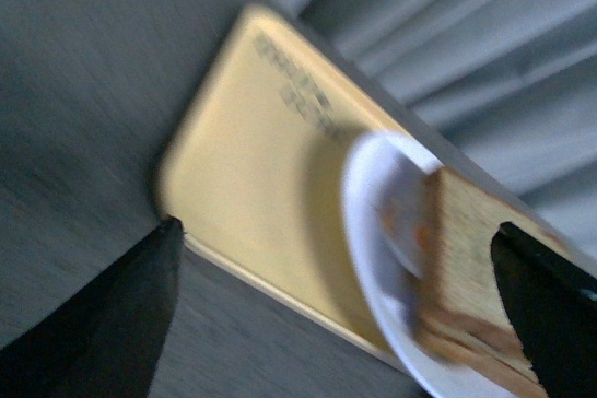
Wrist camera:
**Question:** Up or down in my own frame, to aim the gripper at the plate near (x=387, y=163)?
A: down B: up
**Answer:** A

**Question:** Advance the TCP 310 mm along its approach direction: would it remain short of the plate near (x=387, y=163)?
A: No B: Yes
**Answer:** A

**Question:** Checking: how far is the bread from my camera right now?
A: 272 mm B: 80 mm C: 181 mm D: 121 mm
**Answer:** A

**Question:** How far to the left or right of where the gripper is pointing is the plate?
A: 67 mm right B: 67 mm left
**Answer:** A

